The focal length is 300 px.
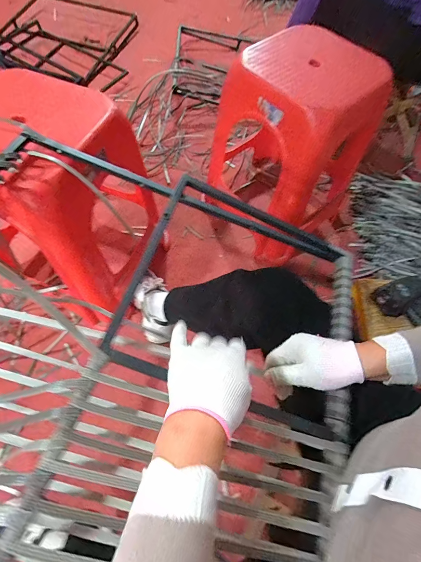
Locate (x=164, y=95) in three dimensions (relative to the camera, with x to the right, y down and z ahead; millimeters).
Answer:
(-200, -815, 1299)

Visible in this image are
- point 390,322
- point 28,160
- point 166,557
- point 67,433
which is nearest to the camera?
point 166,557

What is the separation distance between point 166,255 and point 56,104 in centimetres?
51.6

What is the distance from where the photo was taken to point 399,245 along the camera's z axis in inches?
38.76

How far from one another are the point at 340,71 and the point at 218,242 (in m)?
0.559

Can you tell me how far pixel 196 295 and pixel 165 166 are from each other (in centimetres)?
68.8

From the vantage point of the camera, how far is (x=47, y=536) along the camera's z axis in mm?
550

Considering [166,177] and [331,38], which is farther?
[166,177]

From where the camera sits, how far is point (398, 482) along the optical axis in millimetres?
237

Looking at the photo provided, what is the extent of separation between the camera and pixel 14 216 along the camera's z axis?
0.539 meters

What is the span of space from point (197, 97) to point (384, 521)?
52.87 inches

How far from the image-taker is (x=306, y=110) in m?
0.641

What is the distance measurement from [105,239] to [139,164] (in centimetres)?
40.8

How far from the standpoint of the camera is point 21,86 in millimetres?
571

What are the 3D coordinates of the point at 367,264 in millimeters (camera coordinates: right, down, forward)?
(526, -54, 991)

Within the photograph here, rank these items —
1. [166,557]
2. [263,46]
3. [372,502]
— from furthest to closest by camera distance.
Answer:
[263,46], [372,502], [166,557]

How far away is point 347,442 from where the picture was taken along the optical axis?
0.378 meters

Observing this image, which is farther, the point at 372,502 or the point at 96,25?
the point at 96,25

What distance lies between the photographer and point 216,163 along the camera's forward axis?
94.3 cm

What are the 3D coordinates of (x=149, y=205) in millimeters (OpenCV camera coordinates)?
(-167, -208, 813)

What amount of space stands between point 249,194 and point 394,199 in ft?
1.764

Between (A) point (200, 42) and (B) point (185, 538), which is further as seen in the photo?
(A) point (200, 42)

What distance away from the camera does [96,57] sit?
143.5cm
